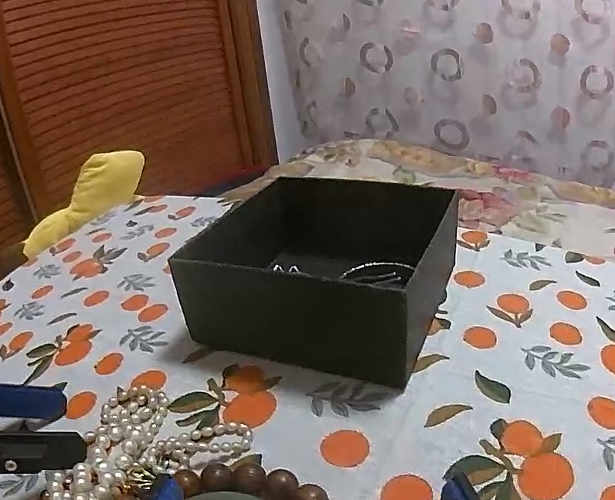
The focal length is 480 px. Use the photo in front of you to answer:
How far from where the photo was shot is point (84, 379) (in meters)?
0.253

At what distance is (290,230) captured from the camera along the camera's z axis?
0.347m

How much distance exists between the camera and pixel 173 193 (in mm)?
1201

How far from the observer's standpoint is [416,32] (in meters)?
1.921

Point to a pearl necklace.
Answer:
(128,454)

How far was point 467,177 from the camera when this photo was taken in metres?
1.309

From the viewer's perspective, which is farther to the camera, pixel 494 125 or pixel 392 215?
pixel 494 125

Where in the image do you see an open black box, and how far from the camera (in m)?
(314,307), 0.215 m

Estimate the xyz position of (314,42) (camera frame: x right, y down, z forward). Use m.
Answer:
(0.032, -1.023, 2.164)

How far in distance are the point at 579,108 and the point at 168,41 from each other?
1.578 meters

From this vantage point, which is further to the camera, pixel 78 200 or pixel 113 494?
pixel 78 200

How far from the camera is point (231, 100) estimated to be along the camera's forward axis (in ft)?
4.433

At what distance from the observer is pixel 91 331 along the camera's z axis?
29.9 centimetres

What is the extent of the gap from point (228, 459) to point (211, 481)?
2.2 centimetres

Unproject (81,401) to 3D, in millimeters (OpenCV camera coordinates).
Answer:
(-128, 79, 235)

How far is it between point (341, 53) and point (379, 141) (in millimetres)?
870

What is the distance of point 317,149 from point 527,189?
2.094ft

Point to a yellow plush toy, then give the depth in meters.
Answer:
(99, 184), 0.648 meters

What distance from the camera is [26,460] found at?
6.24 inches

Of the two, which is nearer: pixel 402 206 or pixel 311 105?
pixel 402 206
